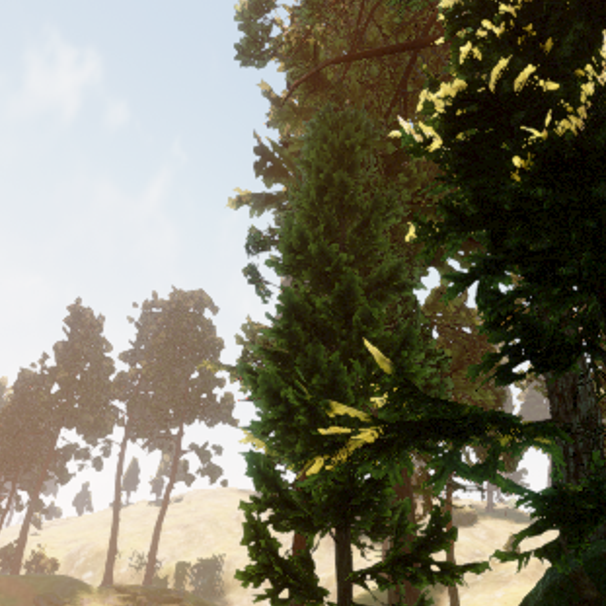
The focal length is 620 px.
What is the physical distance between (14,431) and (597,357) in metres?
70.4

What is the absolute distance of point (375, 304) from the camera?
20.2 metres

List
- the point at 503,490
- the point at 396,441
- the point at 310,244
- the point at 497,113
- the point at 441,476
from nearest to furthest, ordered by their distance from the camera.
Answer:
1. the point at 497,113
2. the point at 396,441
3. the point at 441,476
4. the point at 503,490
5. the point at 310,244

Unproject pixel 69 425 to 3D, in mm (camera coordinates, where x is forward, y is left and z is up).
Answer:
(64315, 24791, -13222)

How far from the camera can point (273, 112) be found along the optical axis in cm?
3864

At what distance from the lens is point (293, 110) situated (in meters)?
38.9

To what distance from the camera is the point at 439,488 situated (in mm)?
10785

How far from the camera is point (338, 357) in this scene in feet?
63.8

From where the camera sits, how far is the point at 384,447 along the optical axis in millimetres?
9087

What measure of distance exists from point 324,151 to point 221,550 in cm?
6495

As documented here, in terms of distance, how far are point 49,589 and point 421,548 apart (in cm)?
5115

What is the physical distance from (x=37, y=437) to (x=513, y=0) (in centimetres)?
7012

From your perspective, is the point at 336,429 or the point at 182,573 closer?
the point at 336,429

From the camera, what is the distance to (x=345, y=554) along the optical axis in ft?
61.4

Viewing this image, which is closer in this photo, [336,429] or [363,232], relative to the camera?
[336,429]

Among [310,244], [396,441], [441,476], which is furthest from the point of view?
[310,244]

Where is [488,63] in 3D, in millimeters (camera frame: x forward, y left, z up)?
(9733, -2746, 3518)

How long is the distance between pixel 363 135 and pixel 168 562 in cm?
6482

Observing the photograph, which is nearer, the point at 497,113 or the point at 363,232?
the point at 497,113

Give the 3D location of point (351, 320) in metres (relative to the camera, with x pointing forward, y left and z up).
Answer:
(20.76, -1.59, -0.68)

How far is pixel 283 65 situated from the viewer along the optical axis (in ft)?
125

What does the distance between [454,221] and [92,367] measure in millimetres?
69864

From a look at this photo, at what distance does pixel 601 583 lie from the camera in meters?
14.8
